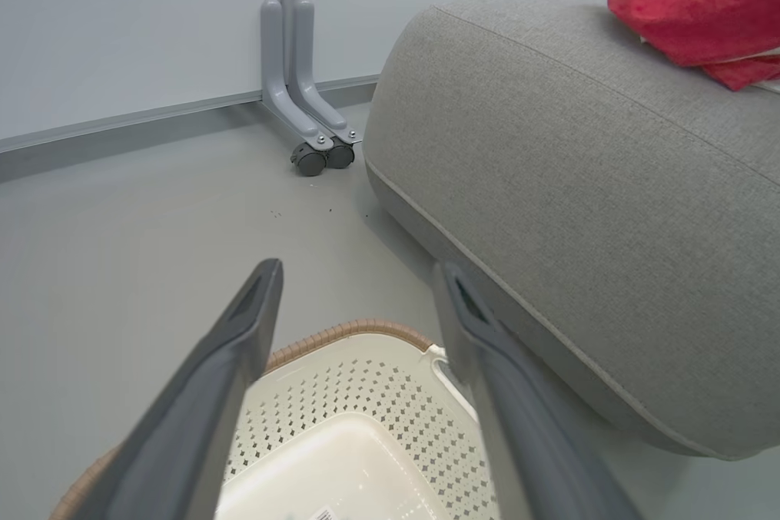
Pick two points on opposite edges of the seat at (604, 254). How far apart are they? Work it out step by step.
True span ≈ 31.1 cm
Opposite edges: (549, 364), (698, 73)
Span in pixels = √((698 − 549)² + (364 − 73)²) = 327 px
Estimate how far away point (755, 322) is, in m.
0.260
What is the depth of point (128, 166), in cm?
63.4
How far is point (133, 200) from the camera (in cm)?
58.6
